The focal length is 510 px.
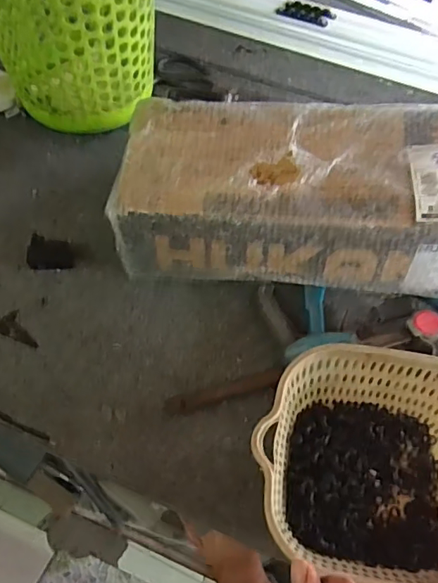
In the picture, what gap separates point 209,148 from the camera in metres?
0.576

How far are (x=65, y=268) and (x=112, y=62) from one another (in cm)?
25.9

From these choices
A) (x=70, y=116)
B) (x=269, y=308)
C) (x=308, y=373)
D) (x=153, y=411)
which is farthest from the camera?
(x=70, y=116)

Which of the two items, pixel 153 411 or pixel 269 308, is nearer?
pixel 153 411

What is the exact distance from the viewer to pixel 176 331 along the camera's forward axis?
1.893ft

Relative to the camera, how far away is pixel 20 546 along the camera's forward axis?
141.4 cm

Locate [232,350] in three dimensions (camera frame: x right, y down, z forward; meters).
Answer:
(0.015, 0.069, 0.562)

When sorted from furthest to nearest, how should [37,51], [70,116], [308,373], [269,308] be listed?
[70,116] → [37,51] → [269,308] → [308,373]

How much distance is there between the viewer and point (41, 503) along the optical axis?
1.471m

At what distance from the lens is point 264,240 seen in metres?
0.528

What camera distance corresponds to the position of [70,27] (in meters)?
0.623

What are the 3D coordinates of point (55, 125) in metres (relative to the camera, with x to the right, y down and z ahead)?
(-0.226, -0.222, 0.756)

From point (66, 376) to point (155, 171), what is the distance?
236mm

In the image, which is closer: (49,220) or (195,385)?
(195,385)

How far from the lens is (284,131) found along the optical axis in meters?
0.581

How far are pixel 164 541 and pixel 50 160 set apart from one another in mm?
1005

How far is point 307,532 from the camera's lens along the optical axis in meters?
0.418

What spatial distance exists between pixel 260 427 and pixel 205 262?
0.210 metres

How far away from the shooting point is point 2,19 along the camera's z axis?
2.055 ft

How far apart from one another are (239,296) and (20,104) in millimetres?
444

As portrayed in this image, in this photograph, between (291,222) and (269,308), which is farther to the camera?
(269,308)

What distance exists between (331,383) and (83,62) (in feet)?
1.578

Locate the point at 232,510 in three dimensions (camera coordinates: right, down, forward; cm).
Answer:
(1.3, 20.9, 45.9)
